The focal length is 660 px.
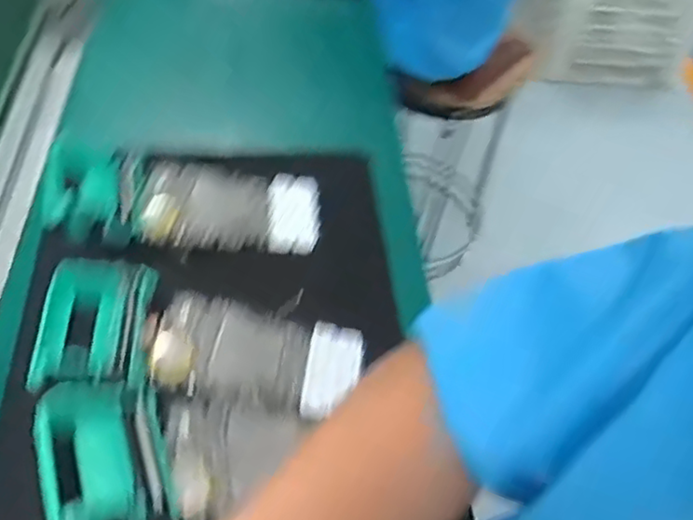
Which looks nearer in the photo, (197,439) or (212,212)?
(197,439)

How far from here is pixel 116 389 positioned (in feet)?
1.216

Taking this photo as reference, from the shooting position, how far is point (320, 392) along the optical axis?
0.402 metres

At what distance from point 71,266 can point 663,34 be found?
5.693 ft

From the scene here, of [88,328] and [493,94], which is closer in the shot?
[88,328]

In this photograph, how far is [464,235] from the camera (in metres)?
1.546

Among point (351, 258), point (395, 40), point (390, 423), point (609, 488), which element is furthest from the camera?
point (395, 40)

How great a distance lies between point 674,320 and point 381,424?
0.145 m

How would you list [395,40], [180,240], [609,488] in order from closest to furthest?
[609,488] < [180,240] < [395,40]

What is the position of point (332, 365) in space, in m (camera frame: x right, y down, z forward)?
(-0.009, 0.067, 0.421)

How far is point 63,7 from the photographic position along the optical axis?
651mm

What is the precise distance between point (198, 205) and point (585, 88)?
1.654 metres

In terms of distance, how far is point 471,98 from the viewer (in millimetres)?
1098

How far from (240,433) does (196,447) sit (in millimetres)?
26

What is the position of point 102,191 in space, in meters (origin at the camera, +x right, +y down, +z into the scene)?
(-0.177, -0.050, 0.480)

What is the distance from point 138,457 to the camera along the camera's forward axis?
1.158 feet

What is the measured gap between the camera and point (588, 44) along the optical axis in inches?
69.78

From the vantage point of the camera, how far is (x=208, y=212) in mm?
485

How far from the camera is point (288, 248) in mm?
487

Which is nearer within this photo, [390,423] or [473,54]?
[390,423]

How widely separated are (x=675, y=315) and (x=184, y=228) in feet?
1.116

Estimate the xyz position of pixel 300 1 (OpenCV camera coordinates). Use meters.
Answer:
(-0.057, -0.320, 0.819)

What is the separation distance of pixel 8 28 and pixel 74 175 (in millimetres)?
285
